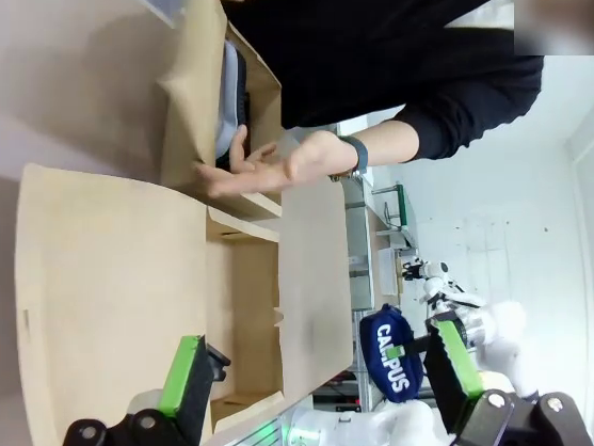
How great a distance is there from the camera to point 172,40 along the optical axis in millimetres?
506

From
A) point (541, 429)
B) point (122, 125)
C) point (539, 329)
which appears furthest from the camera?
point (539, 329)

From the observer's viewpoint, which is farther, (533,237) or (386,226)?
(533,237)

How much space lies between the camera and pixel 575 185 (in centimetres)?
307.2

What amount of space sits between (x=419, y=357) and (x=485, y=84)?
1.861 feet

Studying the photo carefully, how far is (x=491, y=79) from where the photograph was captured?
2.018ft

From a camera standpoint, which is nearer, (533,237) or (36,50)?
(36,50)

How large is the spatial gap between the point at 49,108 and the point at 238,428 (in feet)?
1.684

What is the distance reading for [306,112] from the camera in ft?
2.680

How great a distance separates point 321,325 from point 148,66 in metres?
0.708

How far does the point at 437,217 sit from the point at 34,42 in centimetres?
362.3

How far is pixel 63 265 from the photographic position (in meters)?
0.247

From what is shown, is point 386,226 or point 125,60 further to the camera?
point 386,226

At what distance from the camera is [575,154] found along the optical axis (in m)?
3.063

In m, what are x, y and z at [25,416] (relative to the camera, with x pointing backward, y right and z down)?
(-0.245, -0.238, 0.165)

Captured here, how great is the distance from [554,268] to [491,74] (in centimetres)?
319.8

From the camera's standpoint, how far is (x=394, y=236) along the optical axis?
230.3 cm

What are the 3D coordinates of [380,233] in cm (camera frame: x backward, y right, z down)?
(-218.2, 47.7, 5.6)

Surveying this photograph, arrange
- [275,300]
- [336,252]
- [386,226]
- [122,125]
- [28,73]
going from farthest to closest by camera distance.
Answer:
[386,226] > [336,252] > [275,300] > [122,125] > [28,73]

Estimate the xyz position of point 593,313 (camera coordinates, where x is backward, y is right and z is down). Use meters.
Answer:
(-2.736, 2.726, 0.796)

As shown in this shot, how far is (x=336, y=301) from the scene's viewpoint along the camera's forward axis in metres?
1.056

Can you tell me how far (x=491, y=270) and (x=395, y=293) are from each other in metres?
1.418

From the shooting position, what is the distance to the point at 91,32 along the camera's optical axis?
0.364 metres
